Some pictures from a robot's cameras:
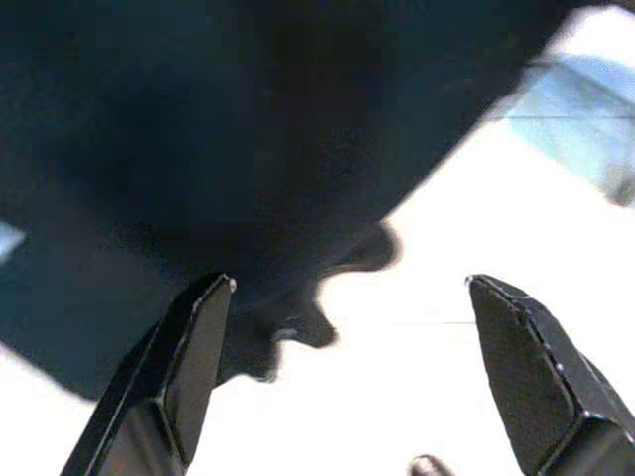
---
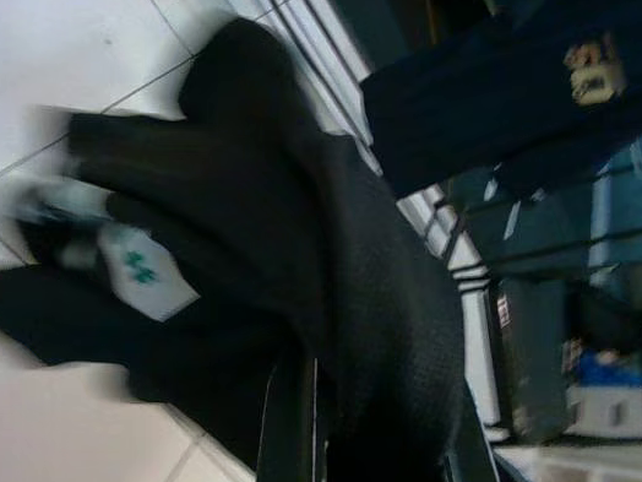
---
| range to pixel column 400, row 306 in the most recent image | 68 mm |
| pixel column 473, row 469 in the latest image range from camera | 66 mm |
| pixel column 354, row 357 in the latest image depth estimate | 65 mm |
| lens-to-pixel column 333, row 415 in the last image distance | 69 mm |
